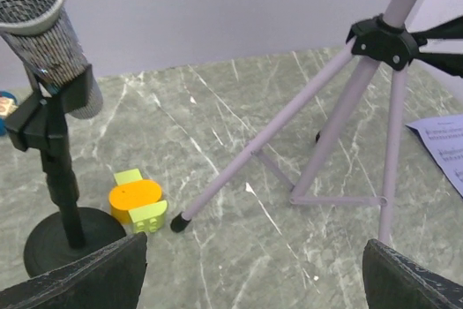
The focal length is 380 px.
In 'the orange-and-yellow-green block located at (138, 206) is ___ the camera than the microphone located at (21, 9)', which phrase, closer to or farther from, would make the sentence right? Farther from.
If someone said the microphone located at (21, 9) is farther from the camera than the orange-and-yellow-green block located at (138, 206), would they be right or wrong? Wrong.
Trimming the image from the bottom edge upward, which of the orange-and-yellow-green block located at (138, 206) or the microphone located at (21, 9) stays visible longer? The microphone.
